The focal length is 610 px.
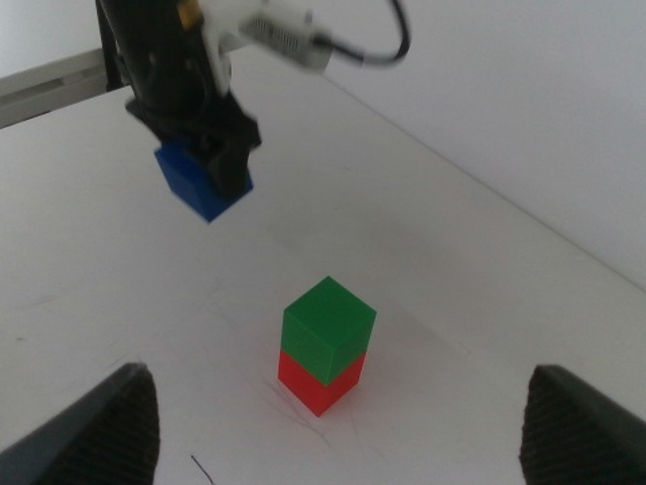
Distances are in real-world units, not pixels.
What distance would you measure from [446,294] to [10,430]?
39.7cm

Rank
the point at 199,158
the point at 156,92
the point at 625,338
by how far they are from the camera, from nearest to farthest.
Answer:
the point at 156,92
the point at 199,158
the point at 625,338

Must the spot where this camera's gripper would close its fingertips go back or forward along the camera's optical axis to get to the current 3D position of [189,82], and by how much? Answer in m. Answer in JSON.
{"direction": "forward", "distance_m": 0.265}

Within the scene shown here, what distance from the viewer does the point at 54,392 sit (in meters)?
0.493

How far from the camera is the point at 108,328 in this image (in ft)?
1.769

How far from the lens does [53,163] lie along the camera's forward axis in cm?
67.4

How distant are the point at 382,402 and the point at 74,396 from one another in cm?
25.3

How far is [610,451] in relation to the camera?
0.293ft

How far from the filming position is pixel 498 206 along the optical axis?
69.4 centimetres

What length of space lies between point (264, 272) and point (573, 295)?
0.310 metres

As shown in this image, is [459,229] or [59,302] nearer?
[59,302]

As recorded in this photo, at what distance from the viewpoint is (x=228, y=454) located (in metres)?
0.472

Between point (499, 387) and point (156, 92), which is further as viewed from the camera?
point (499, 387)

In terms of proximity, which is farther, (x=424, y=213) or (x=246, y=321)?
(x=424, y=213)

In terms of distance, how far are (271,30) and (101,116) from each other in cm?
40.4

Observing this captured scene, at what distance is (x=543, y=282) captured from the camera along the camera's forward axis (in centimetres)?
62.4

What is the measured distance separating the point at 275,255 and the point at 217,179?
201 millimetres

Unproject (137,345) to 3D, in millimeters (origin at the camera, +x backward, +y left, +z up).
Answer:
(-530, 161, -90)

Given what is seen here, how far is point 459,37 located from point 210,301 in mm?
388

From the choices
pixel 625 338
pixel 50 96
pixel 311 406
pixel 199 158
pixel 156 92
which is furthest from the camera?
pixel 50 96

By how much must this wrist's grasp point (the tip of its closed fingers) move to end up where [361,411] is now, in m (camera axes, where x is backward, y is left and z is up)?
(-0.389, -0.027, -0.109)

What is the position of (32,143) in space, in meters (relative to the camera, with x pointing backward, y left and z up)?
(-0.693, 0.331, 0.113)

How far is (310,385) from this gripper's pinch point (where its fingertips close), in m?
0.367

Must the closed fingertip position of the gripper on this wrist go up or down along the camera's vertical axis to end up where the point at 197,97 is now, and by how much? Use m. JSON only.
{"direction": "up", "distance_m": 0.125}

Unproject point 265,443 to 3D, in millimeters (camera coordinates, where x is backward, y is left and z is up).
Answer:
(-480, 45, -159)

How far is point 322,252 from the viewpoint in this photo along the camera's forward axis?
0.623 m

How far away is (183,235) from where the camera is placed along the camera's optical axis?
0.621 meters
